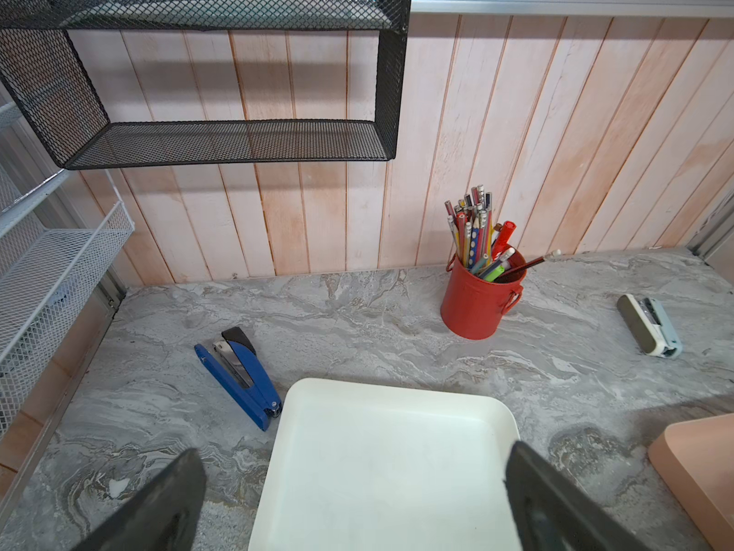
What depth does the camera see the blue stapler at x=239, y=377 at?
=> 39.2 centimetres
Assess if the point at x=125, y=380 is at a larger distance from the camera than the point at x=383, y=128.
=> yep
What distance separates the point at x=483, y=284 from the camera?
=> 40.6 centimetres
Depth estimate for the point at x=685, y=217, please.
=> 63.6 centimetres
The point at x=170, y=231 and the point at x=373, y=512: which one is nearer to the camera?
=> the point at x=373, y=512
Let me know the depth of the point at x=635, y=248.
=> 66.4 centimetres
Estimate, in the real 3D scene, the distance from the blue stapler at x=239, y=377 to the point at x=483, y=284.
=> 33.6 centimetres
